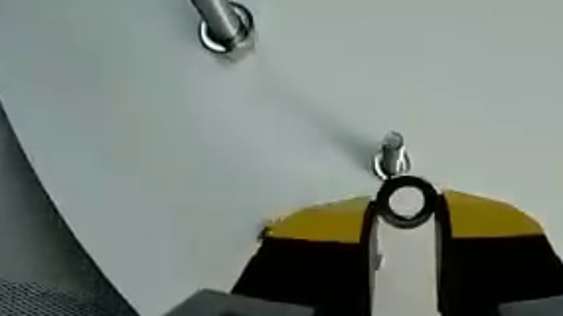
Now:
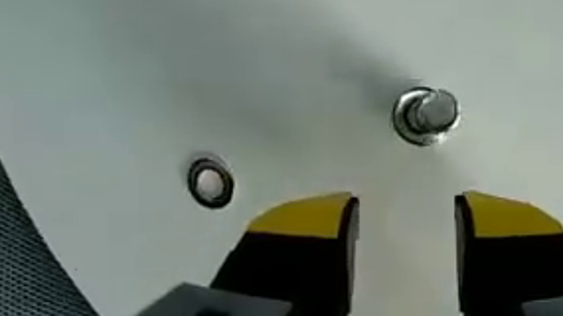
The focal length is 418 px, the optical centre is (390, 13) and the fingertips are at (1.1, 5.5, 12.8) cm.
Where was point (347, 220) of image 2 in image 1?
[369, 224]
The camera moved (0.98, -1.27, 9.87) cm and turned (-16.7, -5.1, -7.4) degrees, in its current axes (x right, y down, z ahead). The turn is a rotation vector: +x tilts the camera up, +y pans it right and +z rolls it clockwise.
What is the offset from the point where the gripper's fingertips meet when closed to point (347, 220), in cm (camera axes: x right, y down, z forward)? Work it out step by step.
Match in image 1: (369, 224)
Lens distortion: significant, but it mostly cancels in the depth
Without the rotation = (369, 224) rotated by (16.7, 5.1, 7.4) degrees = (390, 86)
Shift in y = 86 - 220 = -134 px
Pixels from centre = 86 - 13 = 73 px
Depth = (focal length × move down - pixels from centre × move ahead) / shift = (418 × (-1.27) - 73 × 9.87) / (-134) = (-530.86 - 720.51) / (-134) = -1251.37 / (-134) = 9.3 cm
Right of the camera ≈ -1.1 cm
Down from the camera ≈ 5.1 cm
From the fingertips = (right, down, depth) - fingertips = (-1.1, 5.1, 9.3) - (1.1, 5.5, 12.8) = (-2.2, -0.4, -3.5) cm
If I closed now, would that point be between the fingertips? maybe
